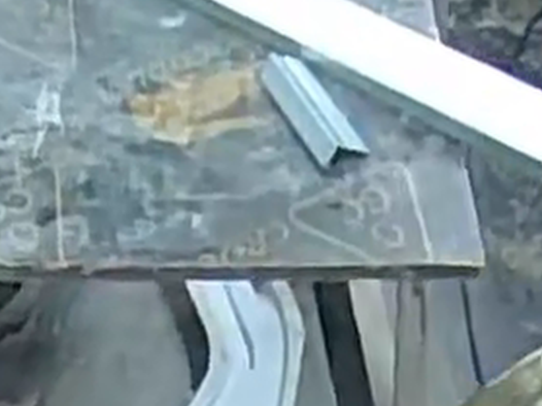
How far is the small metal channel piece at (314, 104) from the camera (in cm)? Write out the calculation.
Opposite edges: (270, 54), (343, 156)
True size ≈ 7.5 cm
Size in the image = √((343 - 270)² + (156 - 54)²) = 125 px
Focal length ≈ 1270 px
Distance = focal length · true size / size in the image = 1270 · 7.5 / 125 = 76.2 cm
